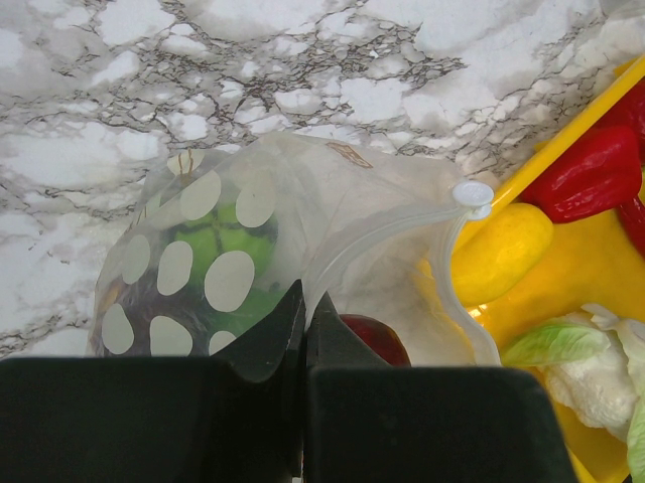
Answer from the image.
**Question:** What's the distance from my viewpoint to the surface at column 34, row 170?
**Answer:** 297 millimetres

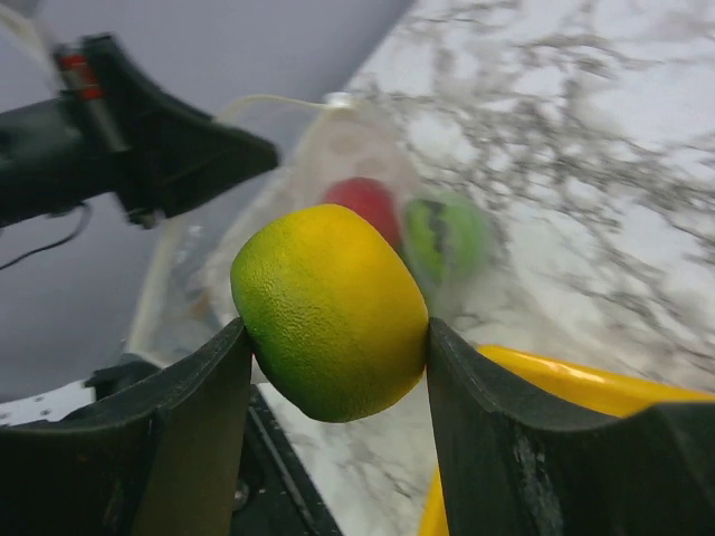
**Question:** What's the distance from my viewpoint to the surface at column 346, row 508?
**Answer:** 393 millimetres

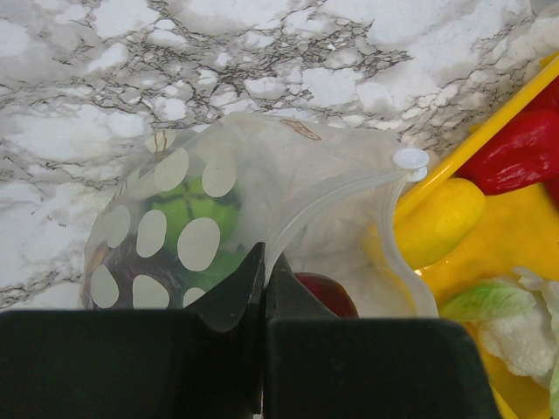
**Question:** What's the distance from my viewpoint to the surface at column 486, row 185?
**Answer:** 330 millimetres

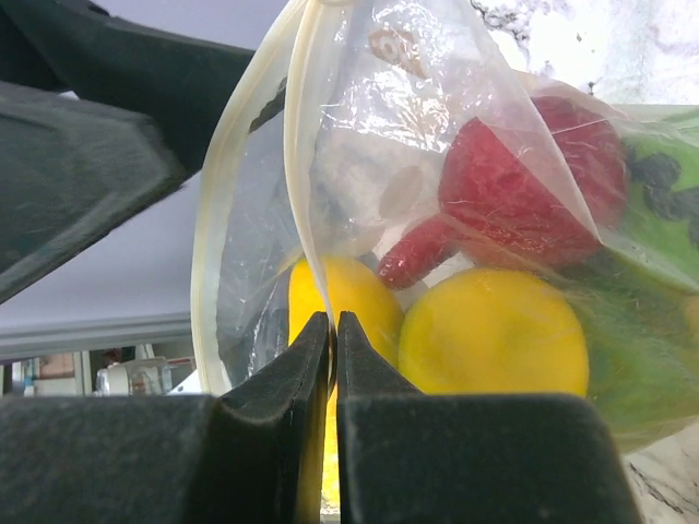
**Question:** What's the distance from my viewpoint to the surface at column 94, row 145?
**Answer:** 73 millimetres

